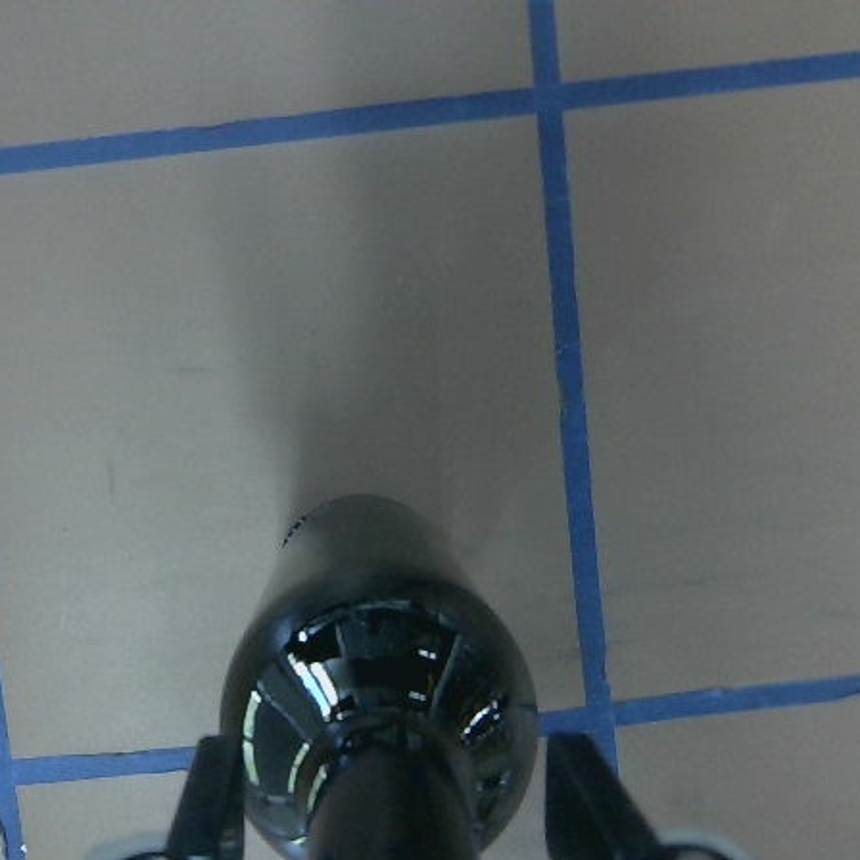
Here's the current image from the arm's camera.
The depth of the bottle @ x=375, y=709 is 18 centimetres.
